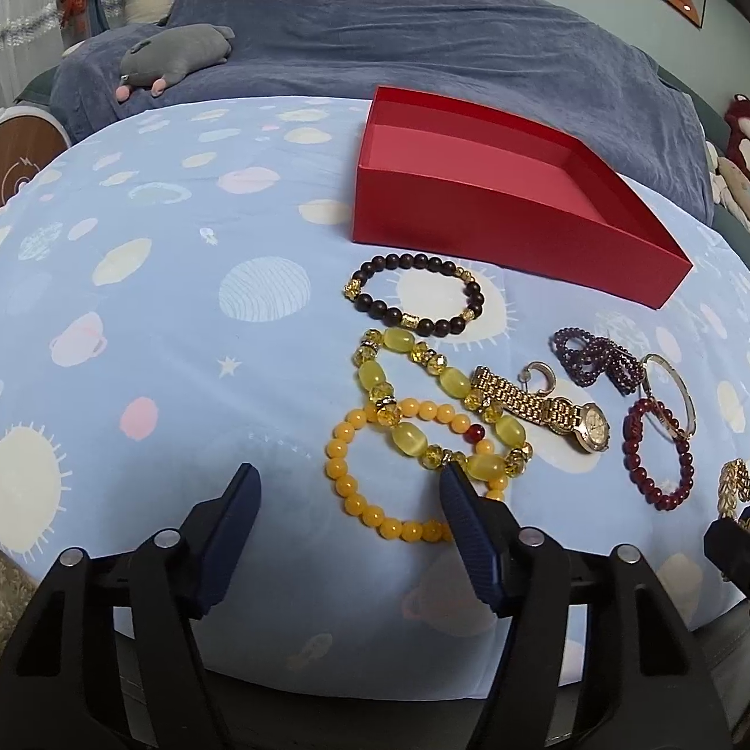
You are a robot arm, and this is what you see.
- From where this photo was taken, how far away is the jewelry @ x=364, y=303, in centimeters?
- 16.3 cm
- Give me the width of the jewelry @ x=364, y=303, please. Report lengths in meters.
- 0.067 m
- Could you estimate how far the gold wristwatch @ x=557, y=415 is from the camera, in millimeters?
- 134 mm
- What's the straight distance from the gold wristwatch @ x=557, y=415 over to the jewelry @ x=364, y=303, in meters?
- 0.101 m
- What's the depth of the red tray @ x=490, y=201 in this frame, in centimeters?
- 15.8 cm
